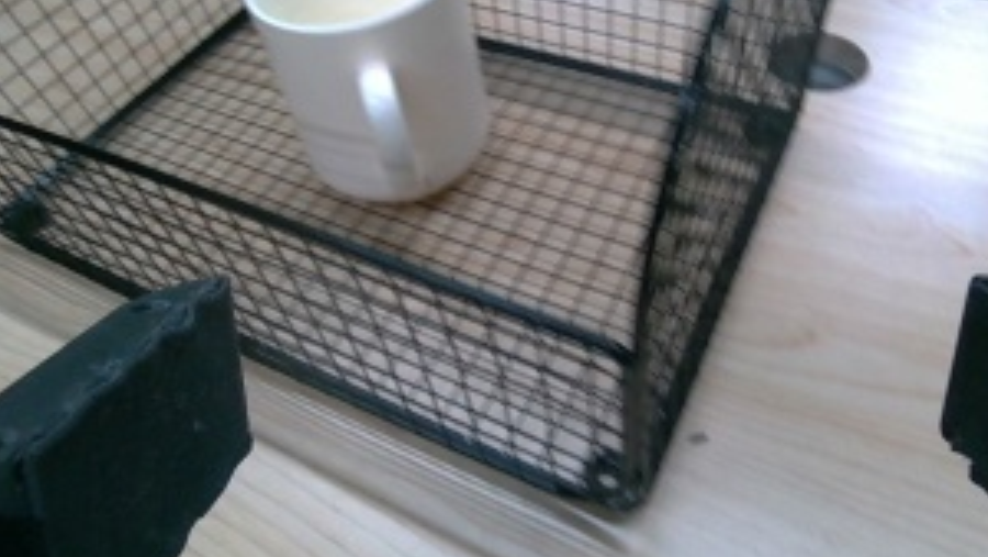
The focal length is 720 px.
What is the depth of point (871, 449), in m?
0.23
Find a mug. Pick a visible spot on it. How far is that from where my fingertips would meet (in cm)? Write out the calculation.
Where the fingertips would meet: at (588, 295), depth ≈ 11.2 cm
Mug: at (373, 54), depth ≈ 24.9 cm
Forward = object depth - fingertip depth = 24.9 - 11.2 = 13.7 cm
Right of the fingertips ≈ -6.4 cm
Down from the fingertips ≈ -7.6 cm
Straight-line distance = √(forward² + right² + down²) = √(13.7² + (-6.4)² + (-7.6)²) = 16.9 cm
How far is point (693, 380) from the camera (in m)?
0.25
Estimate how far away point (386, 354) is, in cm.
27.2
